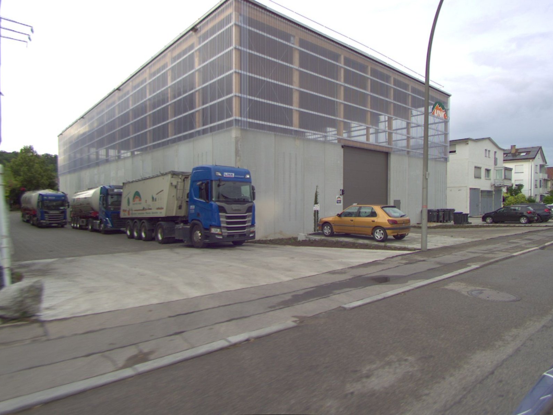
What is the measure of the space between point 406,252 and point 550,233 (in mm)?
11943

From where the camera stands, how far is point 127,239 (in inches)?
828

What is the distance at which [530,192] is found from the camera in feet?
213

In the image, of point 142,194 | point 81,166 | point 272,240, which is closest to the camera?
point 272,240

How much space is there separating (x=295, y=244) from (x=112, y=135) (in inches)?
1075

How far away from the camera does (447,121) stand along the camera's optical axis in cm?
3503

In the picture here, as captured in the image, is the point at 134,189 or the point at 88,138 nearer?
the point at 134,189

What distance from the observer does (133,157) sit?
98.4ft

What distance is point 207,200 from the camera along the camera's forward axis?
14636mm

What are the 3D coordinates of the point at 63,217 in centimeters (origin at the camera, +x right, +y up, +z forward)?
(-2282, -99, 3691)

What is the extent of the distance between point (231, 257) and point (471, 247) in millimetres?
8084

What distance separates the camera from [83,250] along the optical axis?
1533cm

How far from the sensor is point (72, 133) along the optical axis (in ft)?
162

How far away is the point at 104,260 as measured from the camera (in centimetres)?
1132

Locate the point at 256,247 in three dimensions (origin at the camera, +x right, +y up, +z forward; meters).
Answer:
(-0.82, -1.59, 14.04)

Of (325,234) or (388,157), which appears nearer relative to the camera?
(325,234)

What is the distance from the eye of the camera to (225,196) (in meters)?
17.3

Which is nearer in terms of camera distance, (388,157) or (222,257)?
(222,257)

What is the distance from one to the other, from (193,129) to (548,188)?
7594cm

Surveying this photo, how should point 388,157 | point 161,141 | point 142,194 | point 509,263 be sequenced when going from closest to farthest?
point 509,263 → point 142,194 → point 161,141 → point 388,157

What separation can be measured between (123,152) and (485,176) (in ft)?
145

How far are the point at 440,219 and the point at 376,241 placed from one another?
72.9 feet

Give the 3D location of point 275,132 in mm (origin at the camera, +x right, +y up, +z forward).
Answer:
(-66, 4164, 19817)
